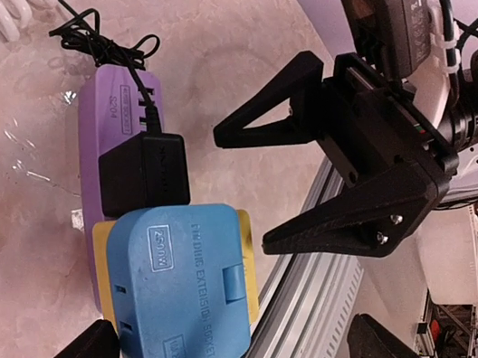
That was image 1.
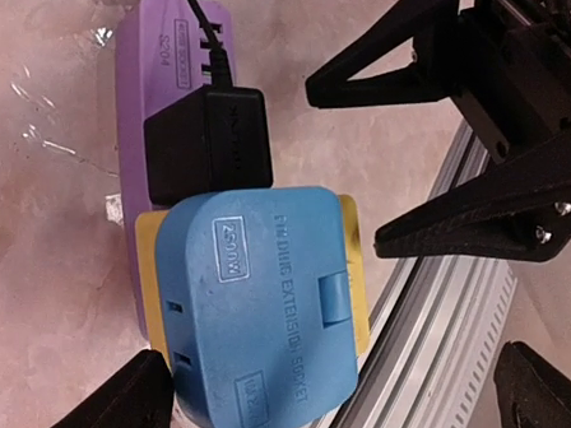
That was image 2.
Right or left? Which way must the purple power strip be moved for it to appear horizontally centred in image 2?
right
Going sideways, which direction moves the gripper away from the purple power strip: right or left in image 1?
right
